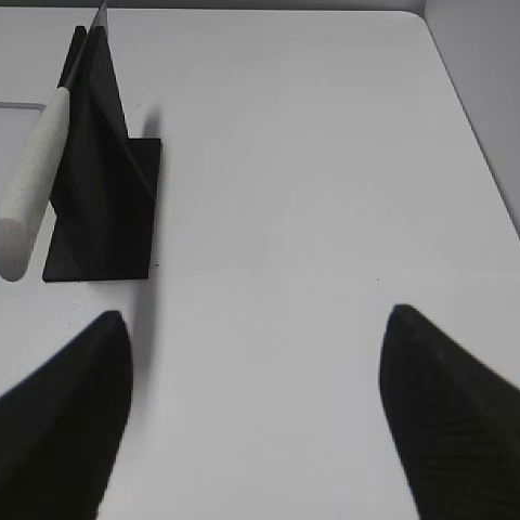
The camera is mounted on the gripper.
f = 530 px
Tell me whether the jaws would still fall short of the black stand at pixel (102, 207) once pushed 20 centimetres along their axis. Yes
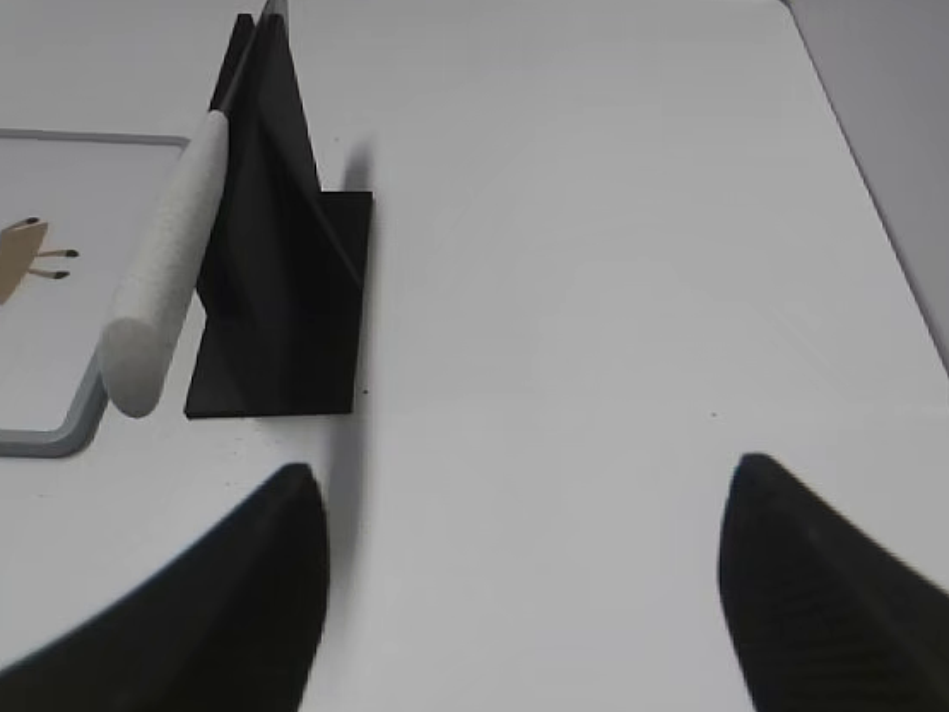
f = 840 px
Tell me whether the jaws would still fall short of the knife handle at pixel (165, 269) once pushed 6.2 centimetres along their axis. Yes
